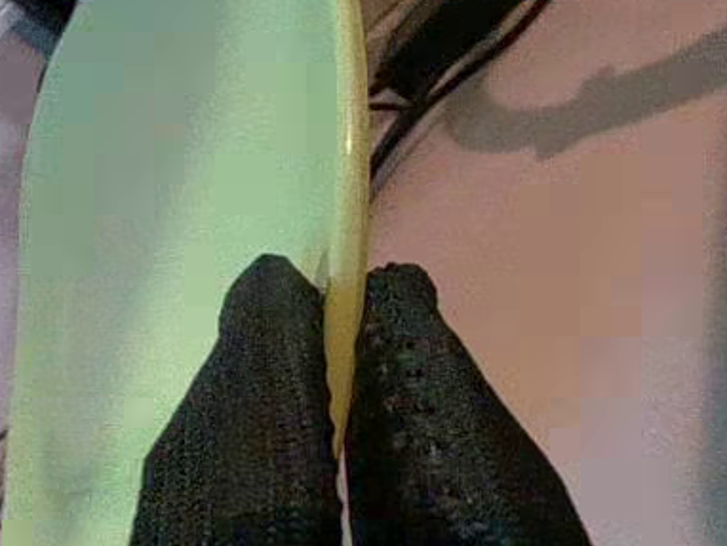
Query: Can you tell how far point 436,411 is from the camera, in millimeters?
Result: 70 millimeters or so.
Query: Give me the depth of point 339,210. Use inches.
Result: Estimated at 3.3 inches.
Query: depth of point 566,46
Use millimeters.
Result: Around 351 millimeters.
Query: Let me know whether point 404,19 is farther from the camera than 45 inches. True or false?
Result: false
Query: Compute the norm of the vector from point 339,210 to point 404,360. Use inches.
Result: About 0.7 inches.
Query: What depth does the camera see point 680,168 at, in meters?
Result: Its depth is about 0.235 meters.
